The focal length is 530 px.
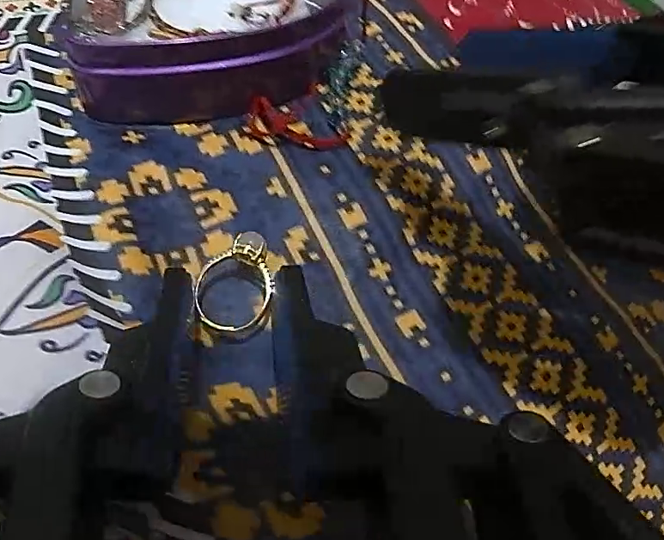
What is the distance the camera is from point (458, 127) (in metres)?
0.120

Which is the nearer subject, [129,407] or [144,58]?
[129,407]

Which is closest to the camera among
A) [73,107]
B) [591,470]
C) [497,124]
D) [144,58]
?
[591,470]

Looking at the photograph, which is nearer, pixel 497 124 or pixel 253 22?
pixel 497 124

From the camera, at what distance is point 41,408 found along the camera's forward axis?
0.235 ft

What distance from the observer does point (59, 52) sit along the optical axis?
0.163m

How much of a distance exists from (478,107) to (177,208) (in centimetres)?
8.6

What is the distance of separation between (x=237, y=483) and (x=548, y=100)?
3.90 inches

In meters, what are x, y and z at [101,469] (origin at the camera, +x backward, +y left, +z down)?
(-0.069, 0.031, 0.031)

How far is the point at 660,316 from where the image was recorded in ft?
0.489

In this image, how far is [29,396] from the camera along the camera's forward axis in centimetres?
9.0

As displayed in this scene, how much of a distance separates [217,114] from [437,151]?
0.239 ft

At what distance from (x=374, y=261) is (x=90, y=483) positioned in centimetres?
10.1

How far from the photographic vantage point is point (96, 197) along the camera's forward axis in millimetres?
139

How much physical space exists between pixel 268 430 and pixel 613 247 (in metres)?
0.082

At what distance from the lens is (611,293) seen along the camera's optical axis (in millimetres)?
152

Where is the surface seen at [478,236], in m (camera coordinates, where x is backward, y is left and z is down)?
(-0.158, -0.045, -0.009)

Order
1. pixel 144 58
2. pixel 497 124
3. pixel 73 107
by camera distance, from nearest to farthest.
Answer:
pixel 497 124 < pixel 144 58 < pixel 73 107

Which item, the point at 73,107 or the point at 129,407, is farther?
the point at 73,107

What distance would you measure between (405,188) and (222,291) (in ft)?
0.208

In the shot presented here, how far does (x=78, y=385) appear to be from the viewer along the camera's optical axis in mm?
78

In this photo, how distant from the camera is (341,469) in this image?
0.245 ft

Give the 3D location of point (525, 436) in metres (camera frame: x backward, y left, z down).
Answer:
(-0.076, -0.030, 0.027)
